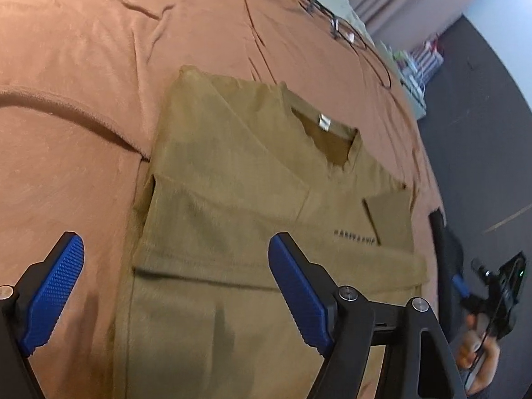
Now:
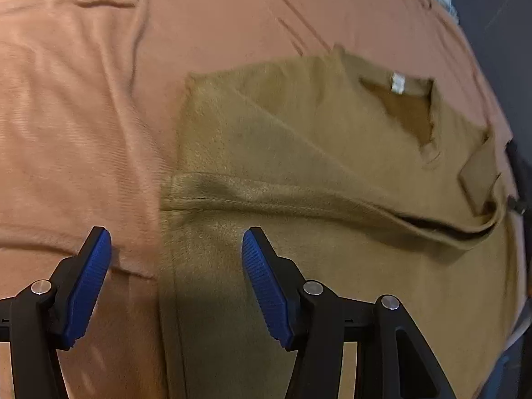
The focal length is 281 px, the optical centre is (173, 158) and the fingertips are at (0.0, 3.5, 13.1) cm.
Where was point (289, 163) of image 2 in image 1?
[226, 127]
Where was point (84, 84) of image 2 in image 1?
[120, 51]
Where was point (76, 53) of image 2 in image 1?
[118, 33]
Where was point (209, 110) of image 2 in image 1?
[189, 86]
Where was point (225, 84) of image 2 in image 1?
[202, 76]
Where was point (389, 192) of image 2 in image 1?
[294, 174]
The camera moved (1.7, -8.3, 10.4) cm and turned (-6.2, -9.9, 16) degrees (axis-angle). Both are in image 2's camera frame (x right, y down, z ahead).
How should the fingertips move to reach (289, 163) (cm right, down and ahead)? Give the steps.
Same point in image 1: (226, 127)
Lens distortion: small
Corrected for the turn = (226, 127) rotated by (6.2, 9.9, -16) degrees = (264, 72)
Disparity in y = 72 − 163 = -91 px
Pixels from centre = 72 − 158 = -86 px
Depth = (focal length × move down − pixels from centre × move ahead) ÷ disparity = (281 × (-8.3) − (-86) × 10.4) ÷ (-91) = (-2332.3 − (-894.4)) ÷ (-91) = -1437.9 ÷ (-91) = 15.8 cm
Right of the camera ≈ 6.9 cm
Down from the camera ≈ 0.3 cm
Offset = (right, down, depth) − fingertips = (6.9, 0.3, 15.8) − (0.0, 3.5, 13.1) = (6.9, -3.2, 2.7) cm
Between the fingers? no
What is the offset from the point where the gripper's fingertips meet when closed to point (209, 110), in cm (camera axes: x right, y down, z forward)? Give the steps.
Same point in image 1: (189, 86)
Lens distortion: small
Corrected for the turn = (189, 86) rotated by (6.2, 9.9, -16) degrees = (213, 42)
Disparity in y = 42 − 110 = -68 px
Pixels from centre = 42 − 158 = -116 px
Depth = (focal length × move down − pixels from centre × move ahead) ÷ disparity = (281 × (-8.3) − (-116) × 10.4) ÷ (-68) = (-2332.3 − (-1206.4)) ÷ (-68) = -1125.9 ÷ (-68) = 16.6 cm
Right of the camera = (x − centre x) × depth ÷ focal length = (209 − 173) × 16.6 ÷ 281 = 2.1 cm
Down from the camera = (y − centre y) × depth ÷ focal length = (110 − 158) × 16.6 ÷ 281 = -2.8 cm
Offset = (right, down, depth) − fingertips = (2.1, -2.8, 16.6) − (0.0, 3.5, 13.1) = (2.1, -6.3, 3.5) cm
Between the fingers? no
